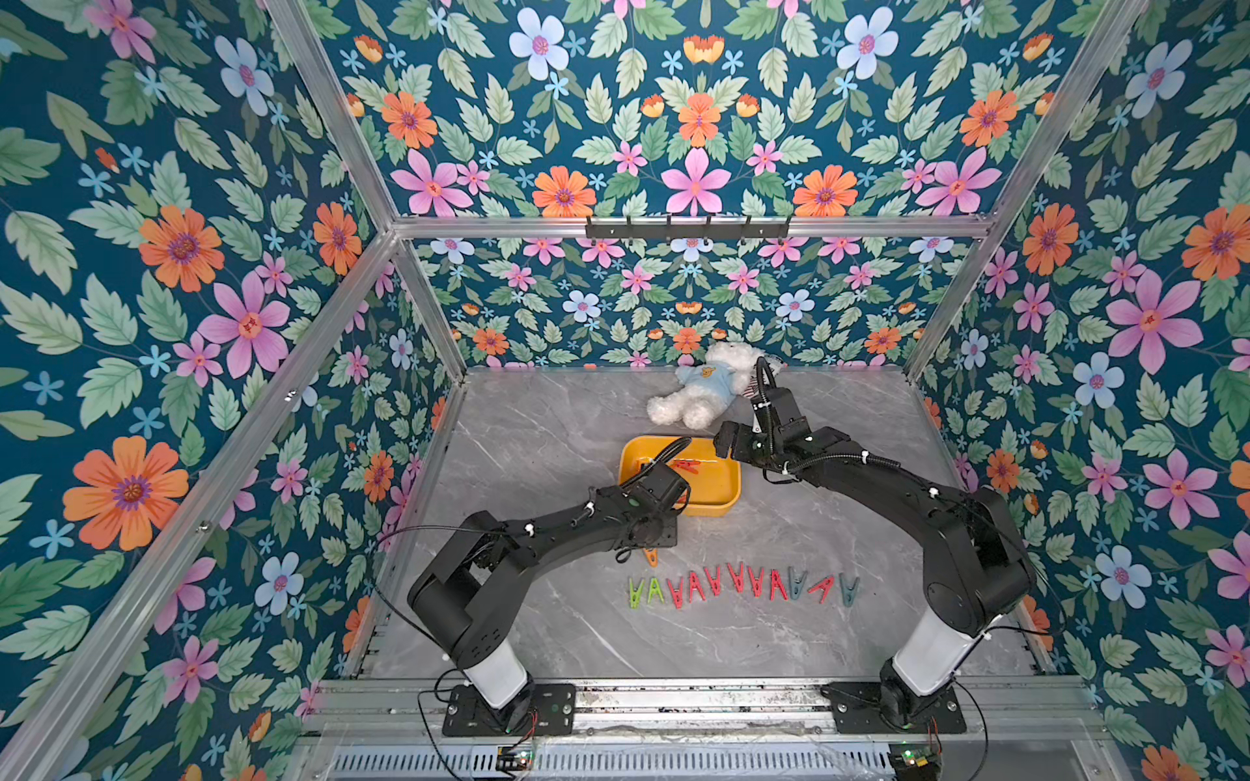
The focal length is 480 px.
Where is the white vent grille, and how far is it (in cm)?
(812, 757), 71.7 cm
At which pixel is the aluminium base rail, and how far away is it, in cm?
(334, 712), 76.6 cm
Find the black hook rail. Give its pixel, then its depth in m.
(630, 232), 0.936 m
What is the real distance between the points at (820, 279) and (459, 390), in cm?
92.3
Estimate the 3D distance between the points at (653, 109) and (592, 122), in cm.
10.5
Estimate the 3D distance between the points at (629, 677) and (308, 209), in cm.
92.0
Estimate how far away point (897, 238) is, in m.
0.991
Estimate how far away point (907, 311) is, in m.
1.130
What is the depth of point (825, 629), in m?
0.834
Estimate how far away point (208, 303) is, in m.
0.600
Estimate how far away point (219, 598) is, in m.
0.616
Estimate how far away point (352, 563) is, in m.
0.871
